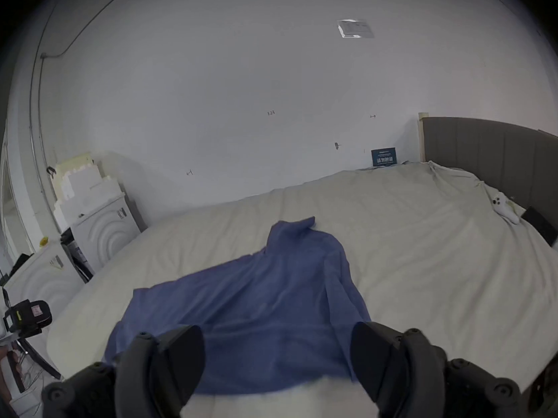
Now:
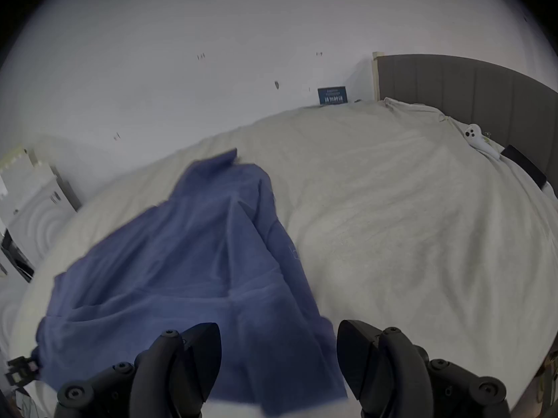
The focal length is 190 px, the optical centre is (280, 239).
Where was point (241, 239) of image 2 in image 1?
[331, 293]
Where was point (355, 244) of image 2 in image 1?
[398, 301]
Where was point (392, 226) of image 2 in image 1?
[422, 290]
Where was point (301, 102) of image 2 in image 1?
[357, 164]
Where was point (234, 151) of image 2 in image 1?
[312, 218]
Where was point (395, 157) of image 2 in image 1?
[432, 234]
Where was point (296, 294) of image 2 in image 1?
hidden
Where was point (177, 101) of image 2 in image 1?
[249, 152]
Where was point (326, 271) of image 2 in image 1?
[381, 316]
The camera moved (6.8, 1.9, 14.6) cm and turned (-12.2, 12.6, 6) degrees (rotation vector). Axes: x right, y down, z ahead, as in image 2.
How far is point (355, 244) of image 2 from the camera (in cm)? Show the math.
Same point in image 1: (398, 301)
Lens distortion: too large to triangulate
Depth ≈ 19.1 cm
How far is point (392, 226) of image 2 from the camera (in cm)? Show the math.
Same point in image 1: (422, 290)
Lens distortion: too large to triangulate
Depth ≈ 19.7 cm
